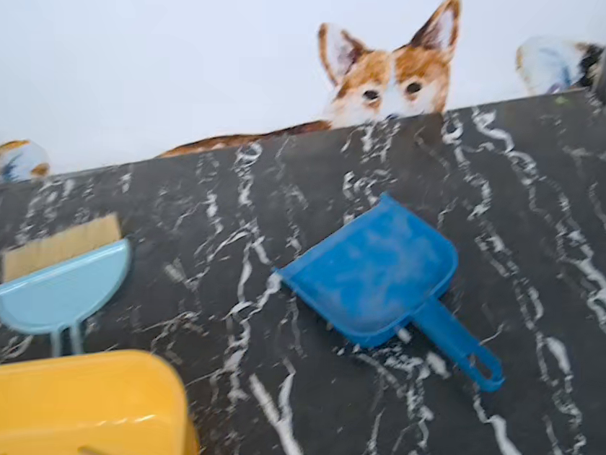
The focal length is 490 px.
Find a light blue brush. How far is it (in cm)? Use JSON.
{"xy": [63, 274], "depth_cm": 44.9}
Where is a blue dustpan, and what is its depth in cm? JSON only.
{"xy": [376, 274], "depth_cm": 40.7}
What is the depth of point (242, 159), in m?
0.527
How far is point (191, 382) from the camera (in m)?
0.372
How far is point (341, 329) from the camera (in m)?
0.366
